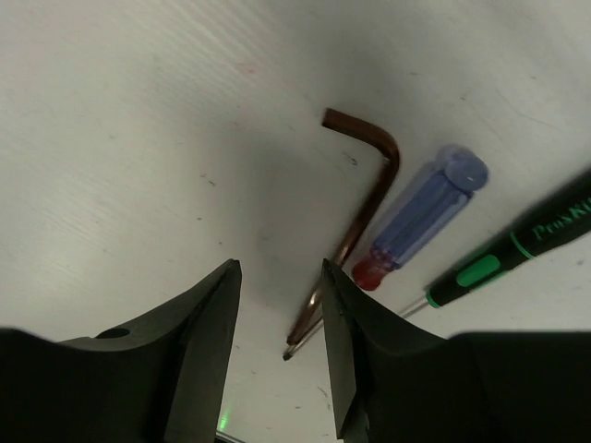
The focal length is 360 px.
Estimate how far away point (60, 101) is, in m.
0.141
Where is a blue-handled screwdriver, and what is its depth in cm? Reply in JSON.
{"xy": [424, 208], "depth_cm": 14.1}
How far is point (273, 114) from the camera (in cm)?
13.2
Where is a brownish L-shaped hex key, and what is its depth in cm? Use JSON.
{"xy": [372, 199], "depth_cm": 14.8}
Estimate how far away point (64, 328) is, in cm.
25.9
